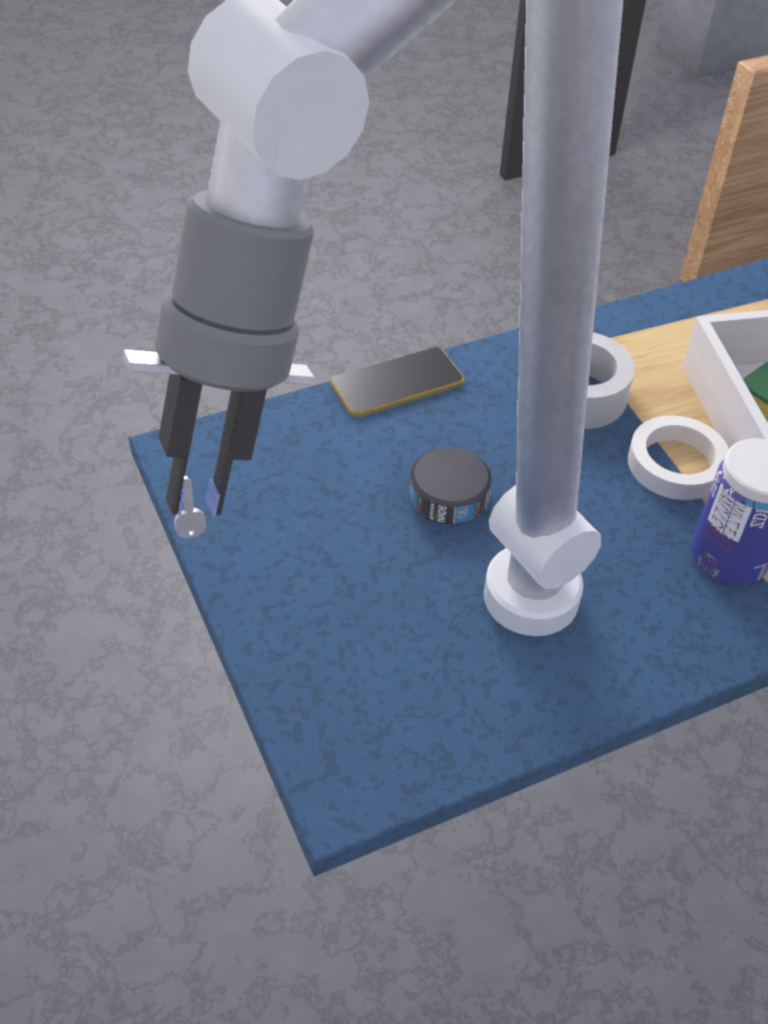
Prompt: Which is closest to the camera between the key at pixel [189, 515] and the phone at pixel [396, 381]?
Response: The key, I think.

Prompt: What's the z-distance of the can at pixel [450, 485] from the camera?
Response: Somewhere near 1.16 m.

Prompt: Is pixel [348, 161] more than 2 m from where the picture was taken? (yes/no)
Response: Yes

Prompt: Of pixel [597, 965] and pixel [512, 186], which is a longer way from the camera?
Response: Pixel [512, 186] is the farther one.

Prompt: If you measured straight from the phone at pixel [396, 381] to the key at pixel [189, 515] with a ruler, what would you get?
Response: ~0.60 m

Prompt: Figure out whether pixel [580, 113] or pixel [356, 498] is nearer the camera.
Response: Should be pixel [580, 113].

Prompt: Could you estimate how far pixel [84, 426] is from the camera?
Response: I'd say 2.36 m.

Prompt: is pixel [687, 275] closer than 6 m to the camera
(yes/no)
Response: Yes

